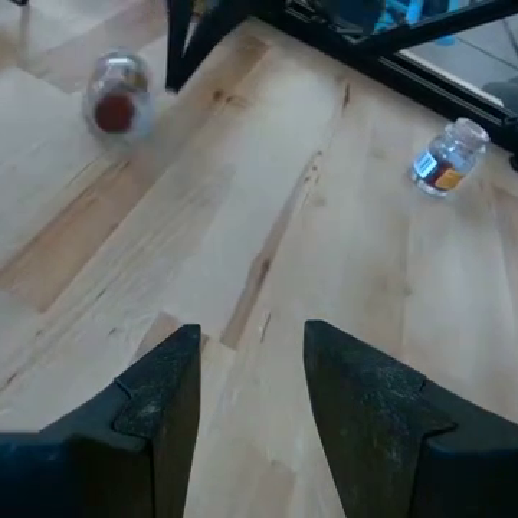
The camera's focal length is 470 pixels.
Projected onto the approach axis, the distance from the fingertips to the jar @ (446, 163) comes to 30.3 centimetres.
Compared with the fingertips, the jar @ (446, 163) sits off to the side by 19.4 centimetres right.
